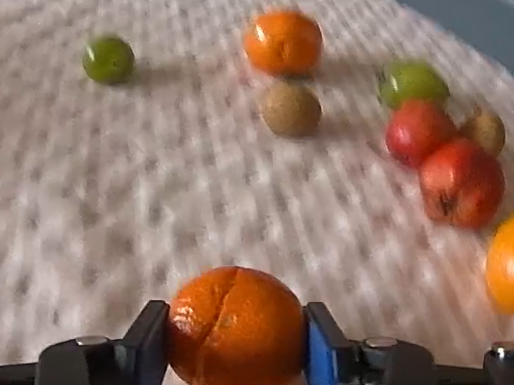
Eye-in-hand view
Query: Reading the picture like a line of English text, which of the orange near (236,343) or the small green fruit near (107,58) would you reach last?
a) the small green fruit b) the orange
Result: b)
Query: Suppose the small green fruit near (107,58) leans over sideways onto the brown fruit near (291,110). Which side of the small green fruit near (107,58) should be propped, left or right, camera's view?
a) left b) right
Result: b)
